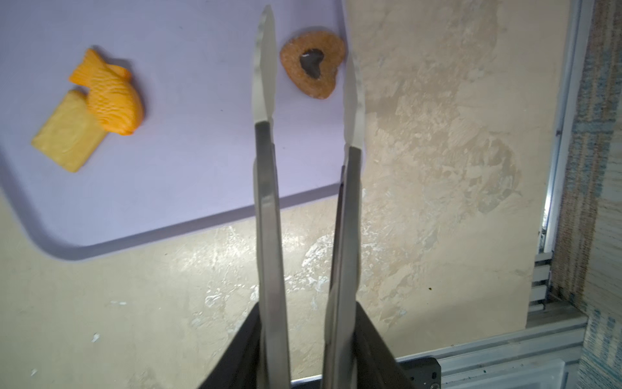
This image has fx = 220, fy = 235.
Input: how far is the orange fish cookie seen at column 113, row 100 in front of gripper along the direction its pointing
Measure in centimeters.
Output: approx. 11.7 centimeters
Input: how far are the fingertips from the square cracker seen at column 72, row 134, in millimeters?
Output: approx. 235 millimeters
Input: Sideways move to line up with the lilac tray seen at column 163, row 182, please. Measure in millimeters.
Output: left by 138 millimeters
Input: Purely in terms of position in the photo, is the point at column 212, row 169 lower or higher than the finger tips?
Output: higher
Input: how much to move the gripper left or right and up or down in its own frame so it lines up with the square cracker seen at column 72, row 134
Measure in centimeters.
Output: left by 19.8 centimeters, then up by 4.7 centimeters
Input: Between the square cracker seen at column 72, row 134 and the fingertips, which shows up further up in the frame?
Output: the square cracker seen at column 72, row 134
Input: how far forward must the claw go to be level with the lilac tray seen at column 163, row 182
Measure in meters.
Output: approx. 0.125 meters
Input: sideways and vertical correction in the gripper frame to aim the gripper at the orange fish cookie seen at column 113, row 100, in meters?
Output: left by 0.152 meters, then up by 0.072 meters
